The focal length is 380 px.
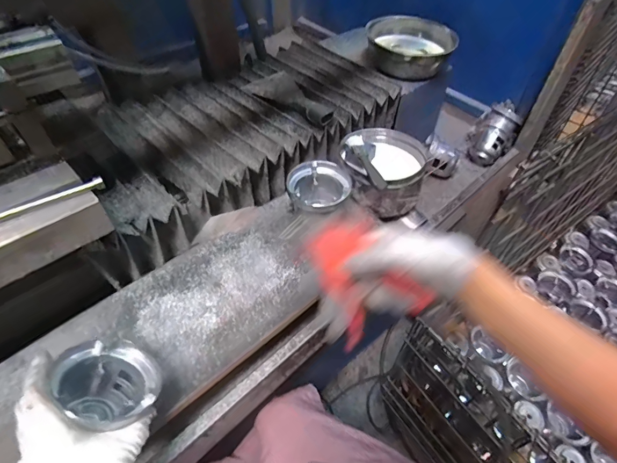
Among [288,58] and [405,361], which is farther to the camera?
[405,361]

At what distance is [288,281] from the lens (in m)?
0.532

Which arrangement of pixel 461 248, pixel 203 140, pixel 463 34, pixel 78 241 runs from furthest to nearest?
pixel 463 34 > pixel 203 140 > pixel 78 241 > pixel 461 248

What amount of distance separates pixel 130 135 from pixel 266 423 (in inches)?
19.60

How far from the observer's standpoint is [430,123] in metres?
0.882

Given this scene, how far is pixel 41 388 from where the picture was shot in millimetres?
329

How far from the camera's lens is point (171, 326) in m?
0.490

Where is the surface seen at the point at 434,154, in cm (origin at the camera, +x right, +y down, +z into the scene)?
(26.9, -16.4, 78.6)

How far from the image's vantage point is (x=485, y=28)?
81.5 cm

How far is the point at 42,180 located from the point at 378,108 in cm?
51.7

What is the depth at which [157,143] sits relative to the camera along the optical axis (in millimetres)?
604

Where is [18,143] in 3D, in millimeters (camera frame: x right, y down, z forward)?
(-287, -88, 407)

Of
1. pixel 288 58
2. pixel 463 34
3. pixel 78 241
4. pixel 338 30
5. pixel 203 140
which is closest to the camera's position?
pixel 78 241

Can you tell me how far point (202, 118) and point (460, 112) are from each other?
664 millimetres

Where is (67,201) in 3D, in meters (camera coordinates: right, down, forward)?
(-0.237, -0.030, 0.400)

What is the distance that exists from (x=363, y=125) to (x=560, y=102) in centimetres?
100.0

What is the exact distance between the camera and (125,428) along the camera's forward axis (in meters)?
0.350

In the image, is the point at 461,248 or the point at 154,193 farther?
the point at 154,193

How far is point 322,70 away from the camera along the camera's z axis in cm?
74.0

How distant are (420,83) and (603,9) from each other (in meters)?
0.601

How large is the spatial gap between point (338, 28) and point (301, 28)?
5.87 inches

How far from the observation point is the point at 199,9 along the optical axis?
87.9 centimetres
